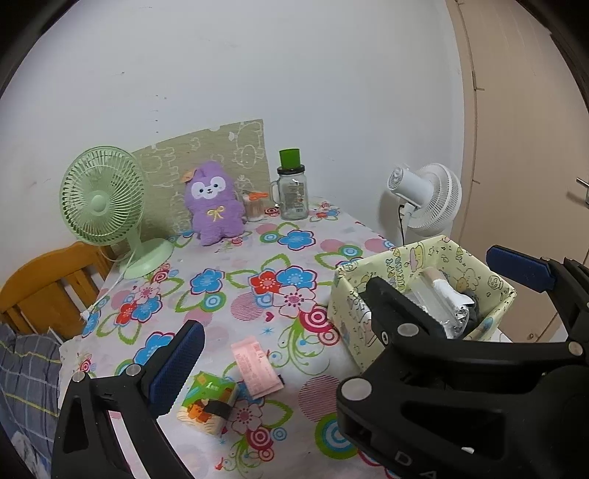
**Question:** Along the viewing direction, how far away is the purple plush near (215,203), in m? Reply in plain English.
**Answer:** The z-distance from the camera to the purple plush near (215,203) is 0.520 meters.

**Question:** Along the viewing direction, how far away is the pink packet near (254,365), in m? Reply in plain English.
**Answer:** The z-distance from the camera to the pink packet near (254,365) is 0.254 meters.

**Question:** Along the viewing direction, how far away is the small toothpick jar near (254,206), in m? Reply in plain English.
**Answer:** The z-distance from the camera to the small toothpick jar near (254,206) is 0.602 meters.

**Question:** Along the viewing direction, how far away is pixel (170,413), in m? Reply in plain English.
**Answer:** The z-distance from the camera to pixel (170,413) is 0.199 meters.

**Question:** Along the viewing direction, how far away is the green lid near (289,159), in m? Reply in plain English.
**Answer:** The z-distance from the camera to the green lid near (289,159) is 0.526 meters.

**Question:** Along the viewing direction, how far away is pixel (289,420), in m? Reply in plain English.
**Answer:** The z-distance from the camera to pixel (289,420) is 0.199 meters.

